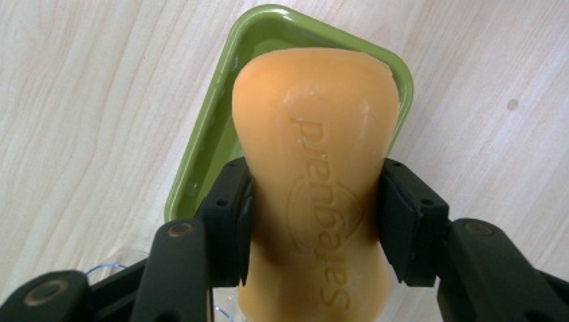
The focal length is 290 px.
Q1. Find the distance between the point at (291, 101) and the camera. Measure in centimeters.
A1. about 7.4 centimeters

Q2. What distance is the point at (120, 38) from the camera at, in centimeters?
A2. about 17.0 centimeters

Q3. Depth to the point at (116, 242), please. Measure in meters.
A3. about 0.184 meters

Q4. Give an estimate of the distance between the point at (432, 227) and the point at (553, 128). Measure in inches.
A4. about 6.4 inches

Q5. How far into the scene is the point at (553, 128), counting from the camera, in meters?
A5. about 0.171 meters

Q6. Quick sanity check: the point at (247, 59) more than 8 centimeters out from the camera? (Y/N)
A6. Y

